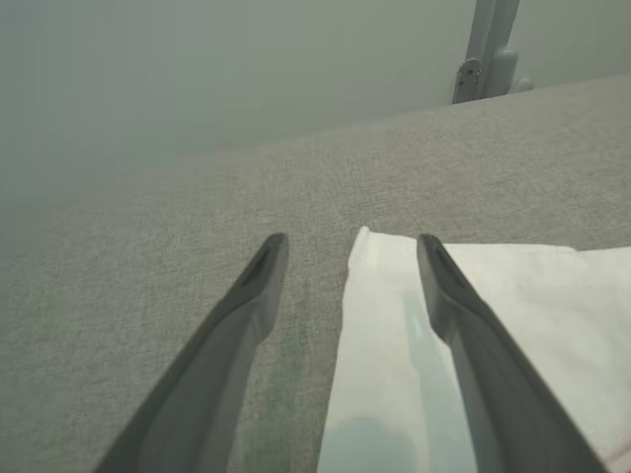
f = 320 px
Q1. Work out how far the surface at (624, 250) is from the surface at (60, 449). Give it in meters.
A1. ~0.241 meters

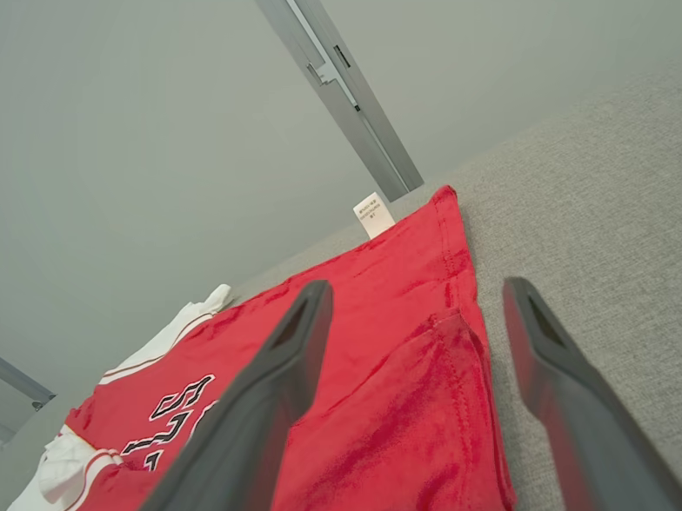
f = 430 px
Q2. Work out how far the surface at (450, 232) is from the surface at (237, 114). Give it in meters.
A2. ~0.426 meters

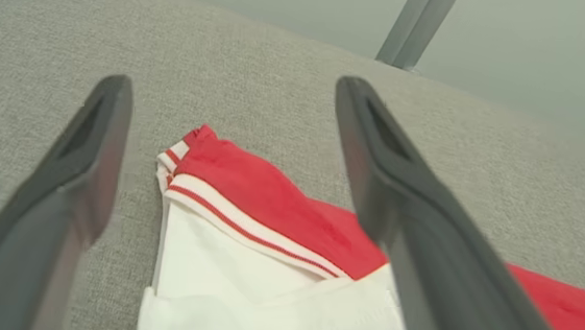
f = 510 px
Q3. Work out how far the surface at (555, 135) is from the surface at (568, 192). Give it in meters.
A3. ~0.098 meters

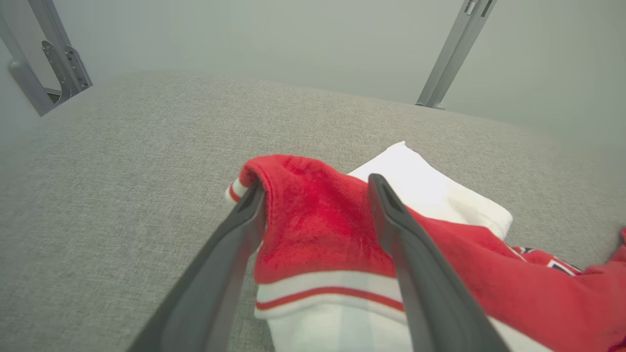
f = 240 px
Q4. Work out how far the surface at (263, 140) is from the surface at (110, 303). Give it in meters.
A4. ~0.158 meters

